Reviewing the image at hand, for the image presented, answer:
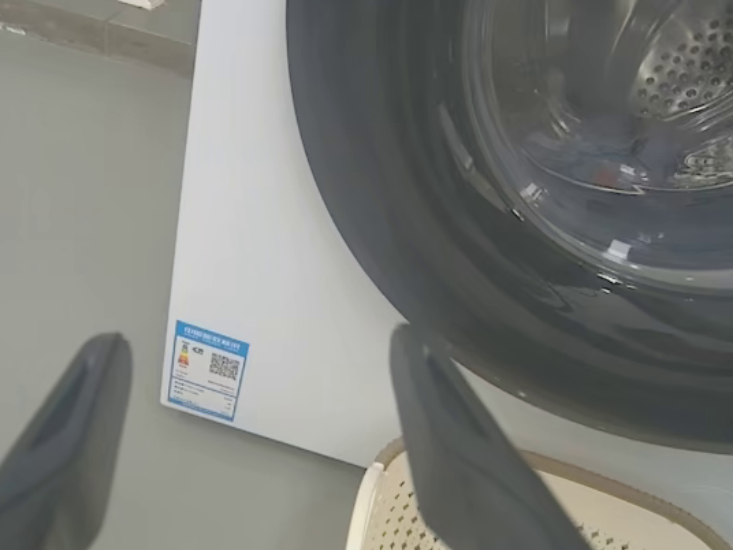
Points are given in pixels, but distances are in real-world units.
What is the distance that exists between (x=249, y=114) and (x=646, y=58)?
0.258 metres

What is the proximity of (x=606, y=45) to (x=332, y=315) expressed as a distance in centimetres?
27.4

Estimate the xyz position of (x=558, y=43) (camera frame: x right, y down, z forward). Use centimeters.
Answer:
(11.9, -14.5, 43.1)

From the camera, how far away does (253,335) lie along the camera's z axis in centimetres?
57.6

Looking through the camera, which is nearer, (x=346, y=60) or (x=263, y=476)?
(x=346, y=60)

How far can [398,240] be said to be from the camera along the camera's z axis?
1.526 ft

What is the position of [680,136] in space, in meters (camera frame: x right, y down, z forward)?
(0.206, -0.092, 0.465)

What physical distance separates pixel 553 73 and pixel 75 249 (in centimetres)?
57.1

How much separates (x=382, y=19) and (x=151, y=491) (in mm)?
427

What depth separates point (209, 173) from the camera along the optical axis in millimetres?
487

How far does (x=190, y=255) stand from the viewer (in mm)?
531

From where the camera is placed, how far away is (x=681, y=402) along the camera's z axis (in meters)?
0.479

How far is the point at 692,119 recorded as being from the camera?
0.458 m

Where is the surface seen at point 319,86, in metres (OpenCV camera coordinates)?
(-0.029, -0.117, 0.412)

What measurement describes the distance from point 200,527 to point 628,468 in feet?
1.191

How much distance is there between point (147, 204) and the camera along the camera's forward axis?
861mm

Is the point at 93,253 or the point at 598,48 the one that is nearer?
the point at 598,48

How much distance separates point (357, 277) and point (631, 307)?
0.625 ft

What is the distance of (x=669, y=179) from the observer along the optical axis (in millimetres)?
476

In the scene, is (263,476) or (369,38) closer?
(369,38)

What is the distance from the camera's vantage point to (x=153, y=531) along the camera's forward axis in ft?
1.748
